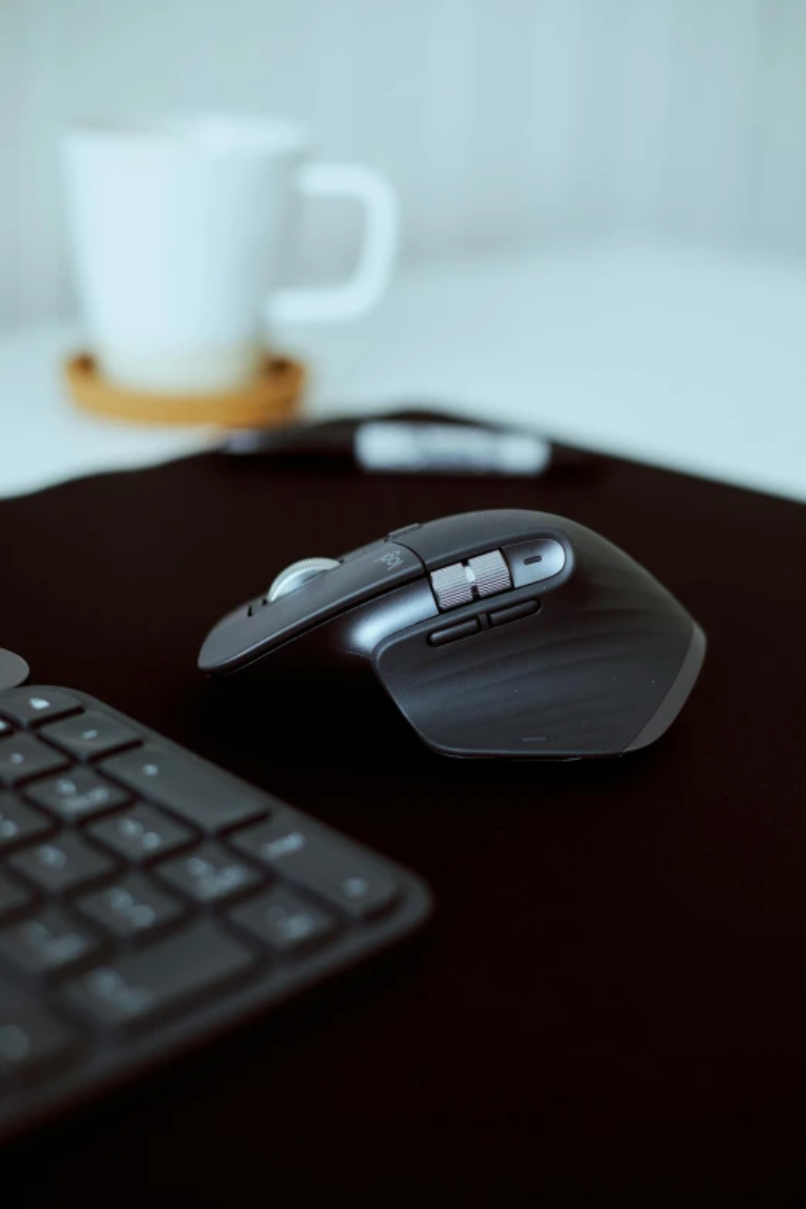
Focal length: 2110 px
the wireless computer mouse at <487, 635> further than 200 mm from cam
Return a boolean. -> True
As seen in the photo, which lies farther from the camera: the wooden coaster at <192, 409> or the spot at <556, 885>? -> The wooden coaster at <192, 409>
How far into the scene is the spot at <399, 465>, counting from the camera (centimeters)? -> Approx. 72.4 cm
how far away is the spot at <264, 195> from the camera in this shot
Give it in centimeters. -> Approx. 76.7 cm
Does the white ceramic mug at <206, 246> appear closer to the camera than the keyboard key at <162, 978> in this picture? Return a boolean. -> False
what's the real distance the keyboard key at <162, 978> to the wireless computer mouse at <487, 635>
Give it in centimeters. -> Approx. 13.3 cm
